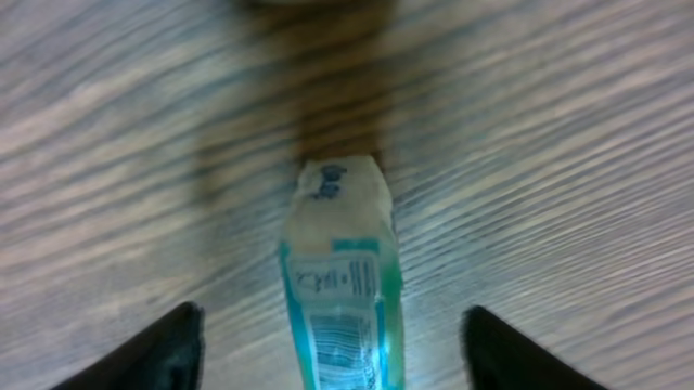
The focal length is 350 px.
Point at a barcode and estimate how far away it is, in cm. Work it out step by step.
Pixel: (345, 351)
Edges: (315, 352), (376, 352)
Span in pixels = 376 - 315 = 61 px
Actual span ≈ 1.4 cm
Depth = focal length × actual span / span in pixels = 350 × 1.4 / 61 = 8.0 cm
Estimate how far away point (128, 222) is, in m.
0.121
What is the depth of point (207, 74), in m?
0.103
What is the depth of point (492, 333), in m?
0.077
